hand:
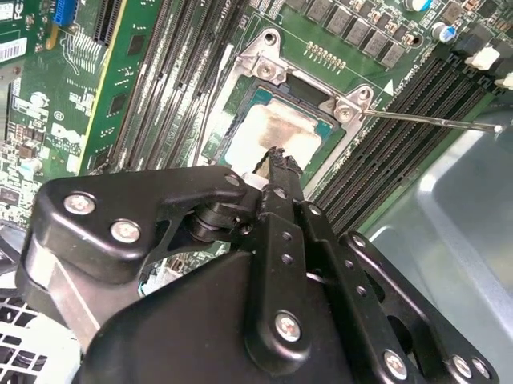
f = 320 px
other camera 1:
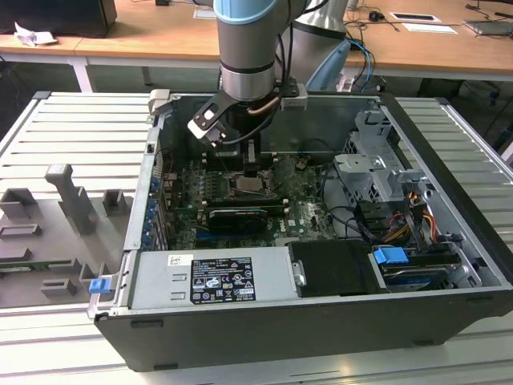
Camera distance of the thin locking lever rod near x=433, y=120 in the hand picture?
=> 166 millimetres
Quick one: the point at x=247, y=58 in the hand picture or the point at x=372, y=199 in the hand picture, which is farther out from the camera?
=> The point at x=372, y=199 in the hand picture
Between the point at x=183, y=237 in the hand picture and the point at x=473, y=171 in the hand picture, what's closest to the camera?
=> The point at x=183, y=237 in the hand picture
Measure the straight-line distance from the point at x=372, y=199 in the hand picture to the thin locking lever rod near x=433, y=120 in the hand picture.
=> 58 millimetres
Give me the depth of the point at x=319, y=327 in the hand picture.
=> 75 millimetres
